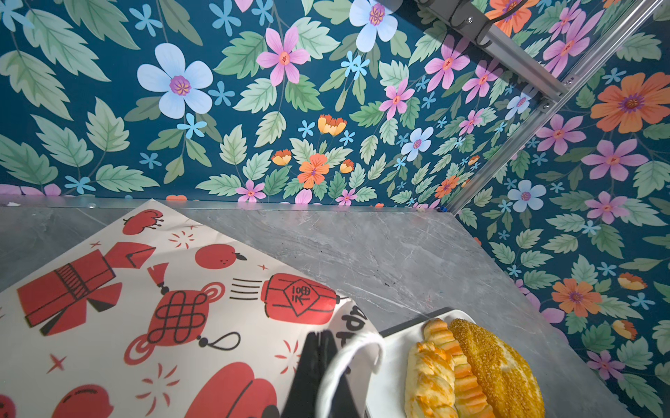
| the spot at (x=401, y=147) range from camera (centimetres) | 56 |
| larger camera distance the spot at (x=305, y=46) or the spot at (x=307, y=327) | spot at (x=305, y=46) |
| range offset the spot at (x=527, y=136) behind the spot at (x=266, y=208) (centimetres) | 19 |
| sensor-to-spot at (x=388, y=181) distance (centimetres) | 63 |
